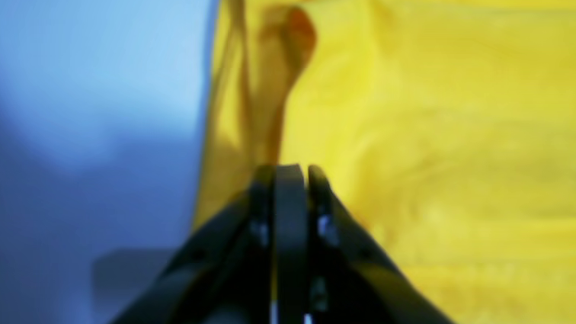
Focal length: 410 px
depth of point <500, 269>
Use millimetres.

147 millimetres

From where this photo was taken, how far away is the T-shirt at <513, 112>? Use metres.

0.159 metres

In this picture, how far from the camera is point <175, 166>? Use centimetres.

17.0 centimetres

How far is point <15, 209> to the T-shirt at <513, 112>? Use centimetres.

21.0 centimetres

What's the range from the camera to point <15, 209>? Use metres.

0.179 metres

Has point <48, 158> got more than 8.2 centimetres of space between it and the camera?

yep

